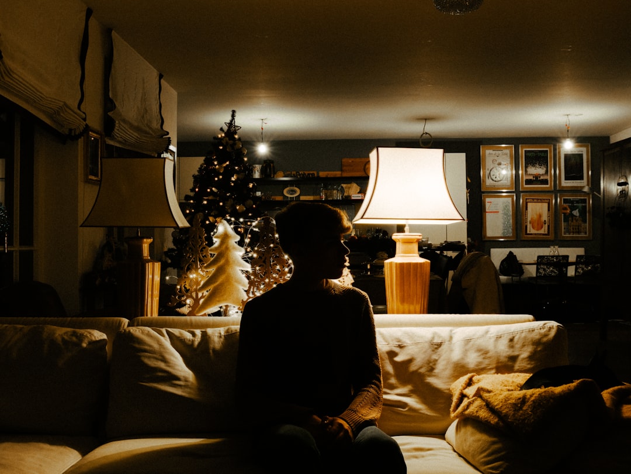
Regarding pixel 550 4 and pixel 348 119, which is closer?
pixel 550 4

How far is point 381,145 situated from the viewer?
806 centimetres

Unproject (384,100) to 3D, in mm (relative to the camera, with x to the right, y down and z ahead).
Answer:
(778, -1546, 5859)

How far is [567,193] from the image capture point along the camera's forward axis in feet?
27.1

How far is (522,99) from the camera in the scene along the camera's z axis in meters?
5.89

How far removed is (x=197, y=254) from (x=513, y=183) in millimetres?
7198

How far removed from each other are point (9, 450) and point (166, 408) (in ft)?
1.50

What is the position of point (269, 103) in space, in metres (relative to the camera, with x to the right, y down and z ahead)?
(-0.53, -1.53, 5.94)

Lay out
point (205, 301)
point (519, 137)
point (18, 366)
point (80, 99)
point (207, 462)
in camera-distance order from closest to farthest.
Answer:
point (207, 462), point (18, 366), point (205, 301), point (80, 99), point (519, 137)

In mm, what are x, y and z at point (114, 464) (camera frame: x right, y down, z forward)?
(-544, 614, 1397)

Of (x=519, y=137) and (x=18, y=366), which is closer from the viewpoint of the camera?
(x=18, y=366)

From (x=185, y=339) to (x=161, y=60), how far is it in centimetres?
347

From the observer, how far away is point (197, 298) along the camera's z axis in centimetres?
215

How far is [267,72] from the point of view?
15.8 ft

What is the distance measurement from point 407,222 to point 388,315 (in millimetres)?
402

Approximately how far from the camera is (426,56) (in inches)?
174

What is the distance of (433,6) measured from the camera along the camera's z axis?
3496 mm

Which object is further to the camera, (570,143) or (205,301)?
(570,143)

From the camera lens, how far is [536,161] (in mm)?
8297

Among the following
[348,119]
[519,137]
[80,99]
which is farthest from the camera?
[519,137]

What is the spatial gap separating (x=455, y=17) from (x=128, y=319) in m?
3.04

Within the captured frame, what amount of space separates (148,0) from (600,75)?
4.20 m

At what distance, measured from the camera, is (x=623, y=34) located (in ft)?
13.1
